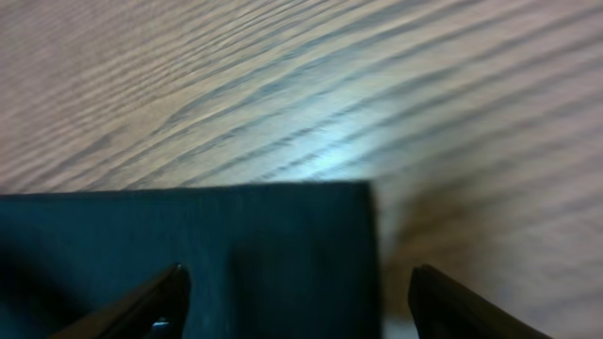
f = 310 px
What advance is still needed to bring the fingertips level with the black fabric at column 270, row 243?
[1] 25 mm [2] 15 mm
1
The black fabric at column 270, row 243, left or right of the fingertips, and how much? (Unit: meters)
0.011 m to the left
